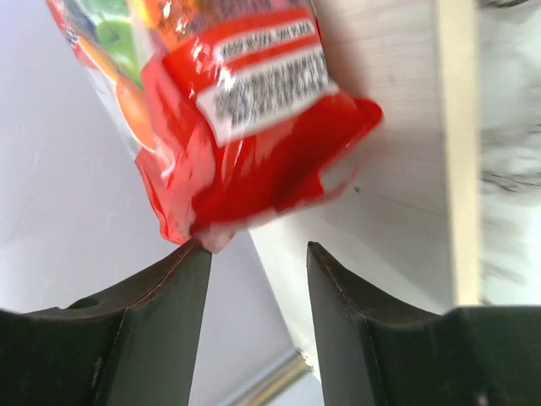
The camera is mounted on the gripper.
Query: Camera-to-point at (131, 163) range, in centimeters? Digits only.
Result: 32.4
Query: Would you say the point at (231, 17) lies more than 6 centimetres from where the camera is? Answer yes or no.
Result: Yes
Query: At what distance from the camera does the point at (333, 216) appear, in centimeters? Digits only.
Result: 16.7
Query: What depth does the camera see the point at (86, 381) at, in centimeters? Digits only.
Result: 5.6
